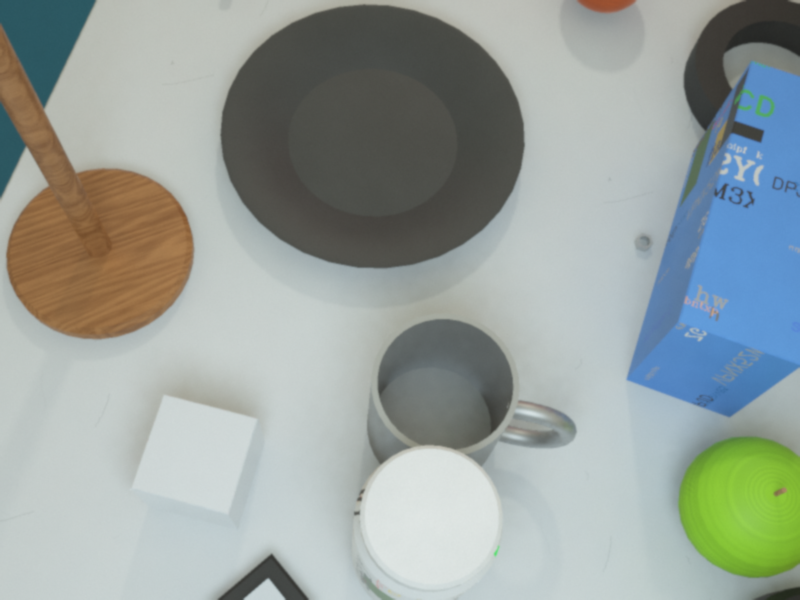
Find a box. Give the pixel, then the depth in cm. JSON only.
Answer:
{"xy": [731, 257], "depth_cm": 50.5}

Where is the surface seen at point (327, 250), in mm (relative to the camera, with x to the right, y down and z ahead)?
(-43, -29, 585)

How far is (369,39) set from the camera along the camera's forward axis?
2.124 feet

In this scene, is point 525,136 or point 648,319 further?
point 525,136

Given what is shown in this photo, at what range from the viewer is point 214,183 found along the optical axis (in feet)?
2.018

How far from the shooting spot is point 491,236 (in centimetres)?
61.2

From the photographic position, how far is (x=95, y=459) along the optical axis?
549 millimetres

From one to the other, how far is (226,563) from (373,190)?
23.7 centimetres

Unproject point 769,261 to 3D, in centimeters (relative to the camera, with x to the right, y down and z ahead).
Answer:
(18.7, -2.0, 50.5)

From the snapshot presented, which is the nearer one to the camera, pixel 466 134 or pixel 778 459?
pixel 778 459

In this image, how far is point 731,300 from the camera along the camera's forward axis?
19.53 inches

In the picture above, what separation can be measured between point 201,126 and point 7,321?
0.167 m

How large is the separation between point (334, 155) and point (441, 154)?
67 mm

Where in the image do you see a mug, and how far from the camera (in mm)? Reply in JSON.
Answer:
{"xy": [453, 393], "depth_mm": 570}

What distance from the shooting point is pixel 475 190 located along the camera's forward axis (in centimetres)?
61.0

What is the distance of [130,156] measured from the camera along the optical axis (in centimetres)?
61.9

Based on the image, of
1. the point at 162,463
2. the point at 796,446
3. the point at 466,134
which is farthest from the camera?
the point at 466,134

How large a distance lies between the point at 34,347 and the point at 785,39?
519mm

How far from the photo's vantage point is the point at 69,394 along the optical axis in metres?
0.561
